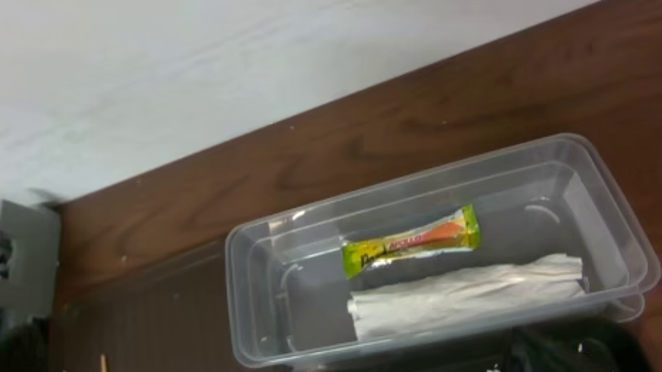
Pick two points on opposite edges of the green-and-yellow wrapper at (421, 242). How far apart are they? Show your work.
True span ≈ 13.3 cm
Edges: (345, 266), (476, 225)
Apparent span = sqrt((476 - 345)^2 + (266 - 225)^2) = 137 px
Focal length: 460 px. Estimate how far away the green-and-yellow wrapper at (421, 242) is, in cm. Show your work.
Distance from the camera = focal length * true span / apparent span = 460 * 13.3 / 137 = 44.7 cm
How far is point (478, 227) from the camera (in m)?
0.443
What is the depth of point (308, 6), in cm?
47.4
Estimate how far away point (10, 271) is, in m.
0.592
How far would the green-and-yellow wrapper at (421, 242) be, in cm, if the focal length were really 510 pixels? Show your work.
Distance from the camera = focal length * true span / apparent span = 510 * 13.3 / 137 = 49.5 cm
